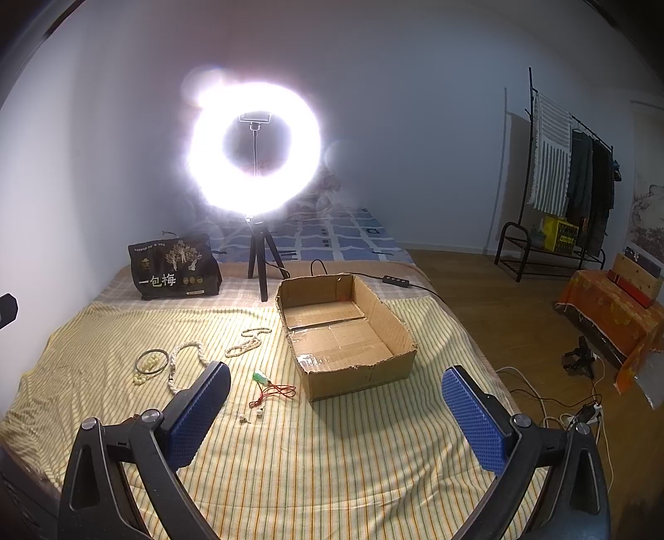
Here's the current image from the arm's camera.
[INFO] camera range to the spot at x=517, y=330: 1.03 metres
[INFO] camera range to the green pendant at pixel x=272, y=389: 0.35 metres
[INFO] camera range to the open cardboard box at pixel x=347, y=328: 0.47 metres
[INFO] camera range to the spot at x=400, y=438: 0.27 metres
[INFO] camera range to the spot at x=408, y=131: 1.53 metres
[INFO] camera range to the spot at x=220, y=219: 1.24 metres
